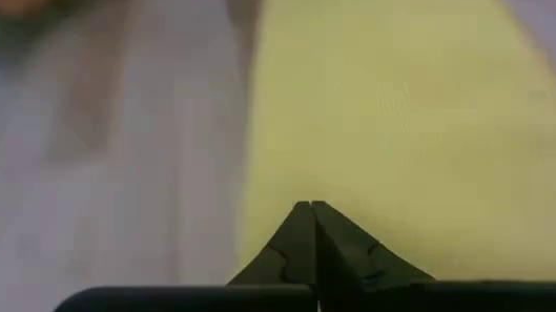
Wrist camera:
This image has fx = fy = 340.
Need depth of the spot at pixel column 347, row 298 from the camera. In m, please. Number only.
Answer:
0.067
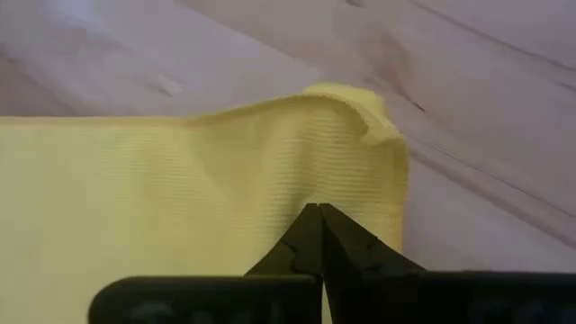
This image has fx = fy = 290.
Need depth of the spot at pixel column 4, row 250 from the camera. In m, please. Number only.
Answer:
0.166
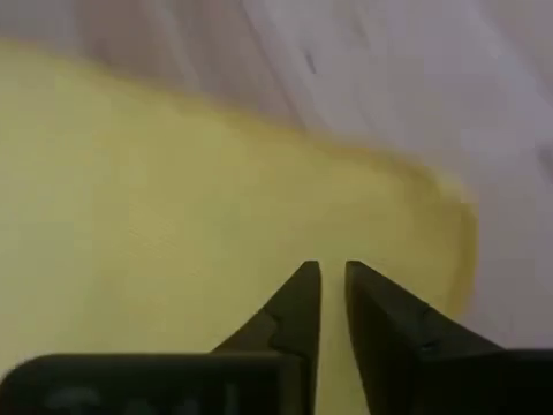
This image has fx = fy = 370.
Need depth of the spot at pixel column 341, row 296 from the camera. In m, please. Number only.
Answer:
0.134
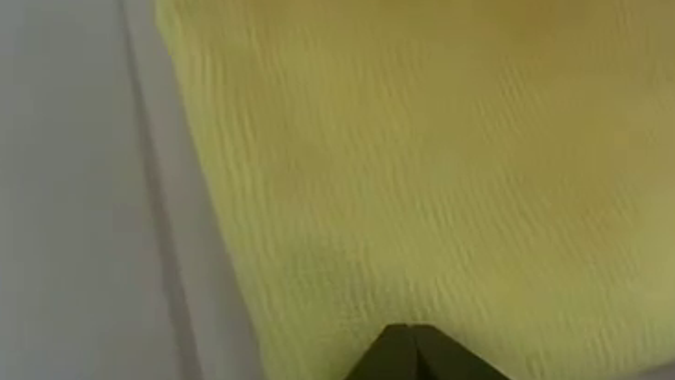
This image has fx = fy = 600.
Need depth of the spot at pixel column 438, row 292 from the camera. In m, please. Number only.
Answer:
0.118
